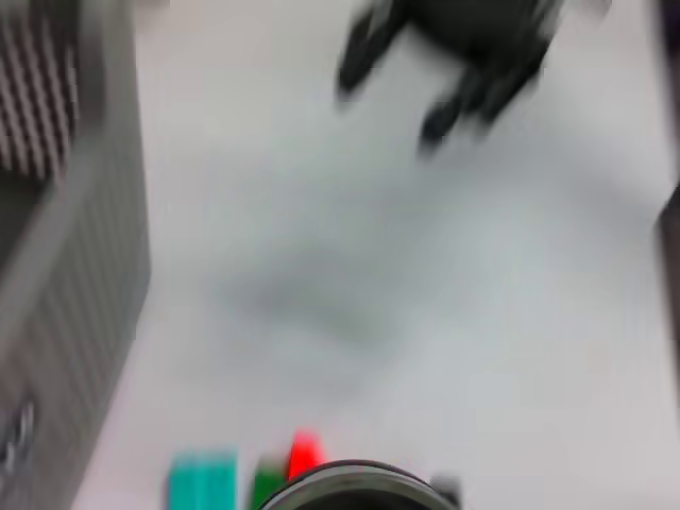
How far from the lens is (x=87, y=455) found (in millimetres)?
309

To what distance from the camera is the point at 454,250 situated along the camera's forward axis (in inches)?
16.58

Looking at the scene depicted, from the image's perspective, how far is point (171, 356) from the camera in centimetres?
35.5

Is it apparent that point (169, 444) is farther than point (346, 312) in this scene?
No

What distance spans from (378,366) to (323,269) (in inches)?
2.77

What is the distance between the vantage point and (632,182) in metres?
0.475

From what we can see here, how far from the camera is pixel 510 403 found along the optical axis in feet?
1.209

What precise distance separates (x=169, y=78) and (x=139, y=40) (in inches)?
1.71

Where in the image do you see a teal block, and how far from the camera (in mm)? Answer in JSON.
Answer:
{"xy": [202, 477], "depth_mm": 313}

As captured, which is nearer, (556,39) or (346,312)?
(346,312)

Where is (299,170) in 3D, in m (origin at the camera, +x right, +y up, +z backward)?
(-0.023, 0.061, -0.439)

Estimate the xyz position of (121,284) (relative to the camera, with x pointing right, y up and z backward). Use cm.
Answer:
(-9.8, -1.1, -30.1)

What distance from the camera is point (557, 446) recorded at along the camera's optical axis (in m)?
0.358

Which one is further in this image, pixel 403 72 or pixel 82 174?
pixel 403 72

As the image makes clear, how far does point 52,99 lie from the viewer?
0.342 meters

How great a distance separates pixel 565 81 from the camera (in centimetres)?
52.5

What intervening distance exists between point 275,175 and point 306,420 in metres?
0.169

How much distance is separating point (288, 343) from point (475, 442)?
0.380 feet
